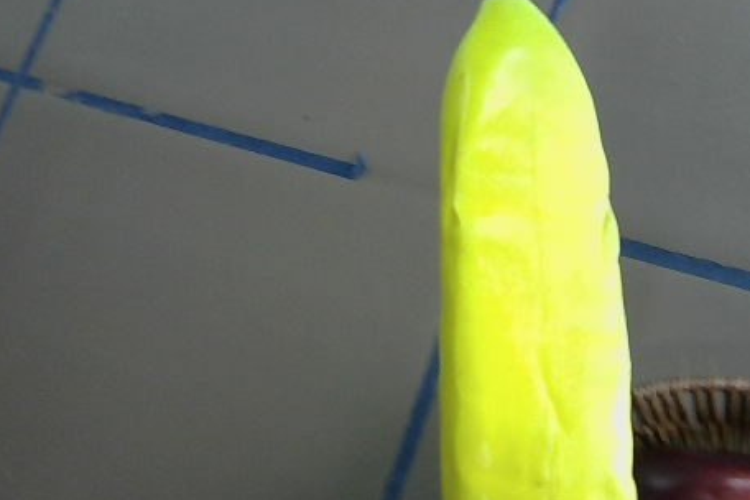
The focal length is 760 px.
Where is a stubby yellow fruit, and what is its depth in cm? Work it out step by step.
Position in the image: (537, 481)
Endpoints: (442, 305), (620, 301)
Size in pixels = sqrt((620 - 442)^2 + (305 - 301)^2) = 178 px
Real size: about 3.1 cm
Depth = focal length * real size / size in pixels = 760 * 3.1 / 178 = 13.2 cm
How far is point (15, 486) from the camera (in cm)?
49.5
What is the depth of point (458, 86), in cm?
14.4
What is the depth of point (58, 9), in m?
0.60
